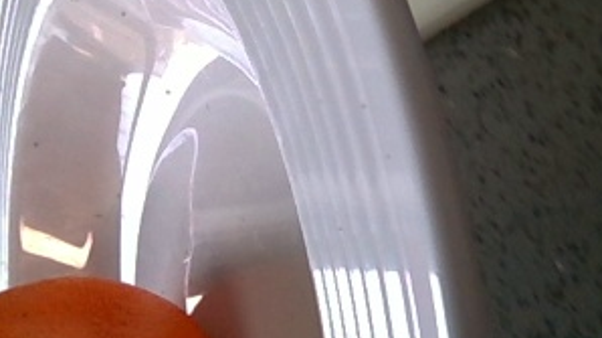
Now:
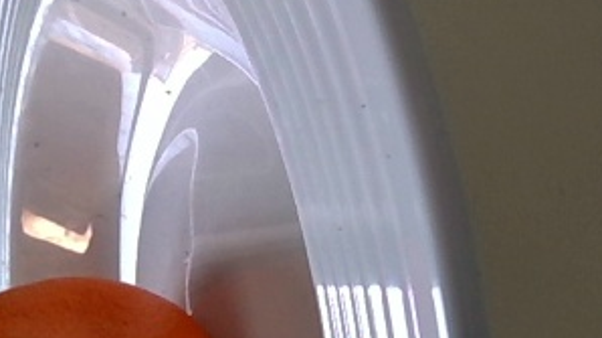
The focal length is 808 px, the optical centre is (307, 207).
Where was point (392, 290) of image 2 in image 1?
moved
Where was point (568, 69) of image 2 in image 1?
out of view
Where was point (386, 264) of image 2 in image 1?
moved
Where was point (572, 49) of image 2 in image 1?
out of view
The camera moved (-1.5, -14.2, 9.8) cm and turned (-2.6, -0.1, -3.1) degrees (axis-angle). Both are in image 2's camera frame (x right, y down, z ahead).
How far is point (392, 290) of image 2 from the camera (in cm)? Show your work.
Same point in image 1: it moved, so can't triangulate
Depth ≈ 6.6 cm
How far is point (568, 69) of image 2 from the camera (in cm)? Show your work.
Same point in image 1: out of view, so can't triangulate
Depth ≈ 13.6 cm
